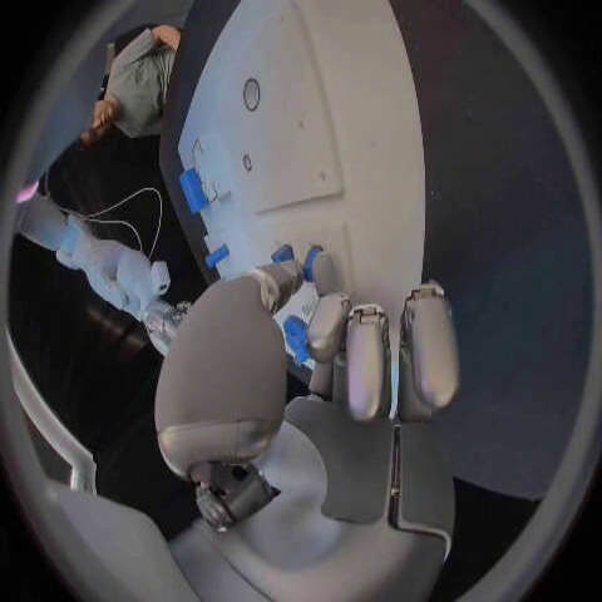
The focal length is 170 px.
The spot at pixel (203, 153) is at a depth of 16.3 centimetres.
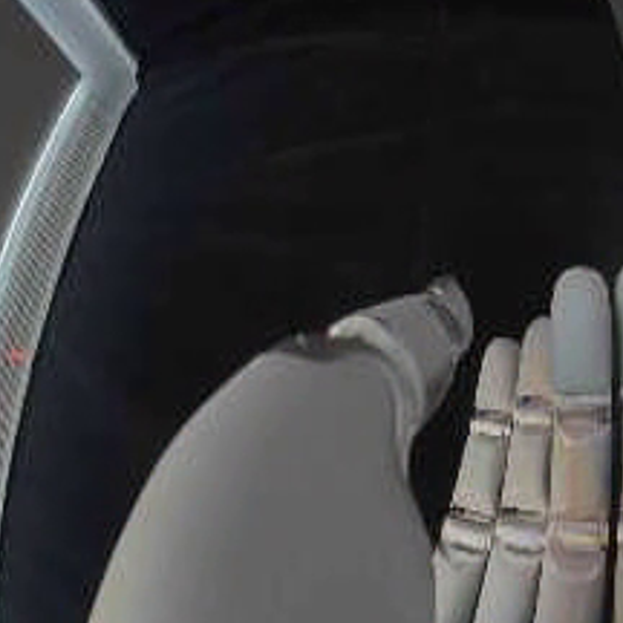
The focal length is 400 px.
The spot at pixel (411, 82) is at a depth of 87.1 centimetres.
